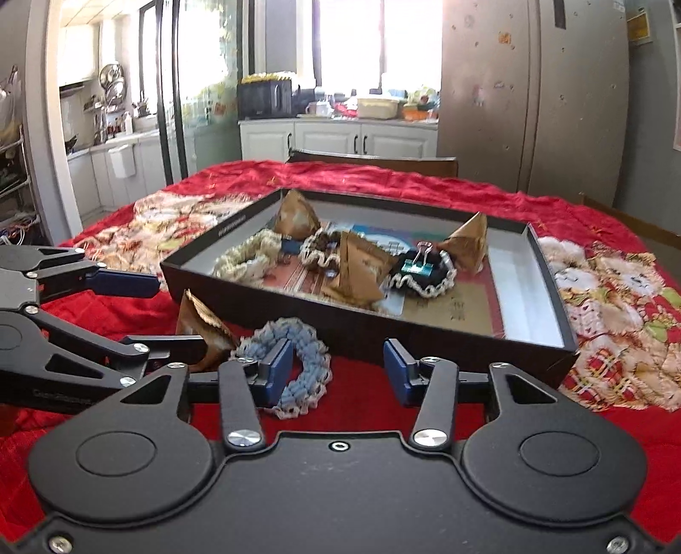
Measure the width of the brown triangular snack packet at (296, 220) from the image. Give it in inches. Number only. 1.9
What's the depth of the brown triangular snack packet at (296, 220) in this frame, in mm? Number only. 328
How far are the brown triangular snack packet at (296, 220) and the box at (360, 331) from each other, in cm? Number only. 17.2
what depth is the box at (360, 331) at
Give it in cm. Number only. 19.2
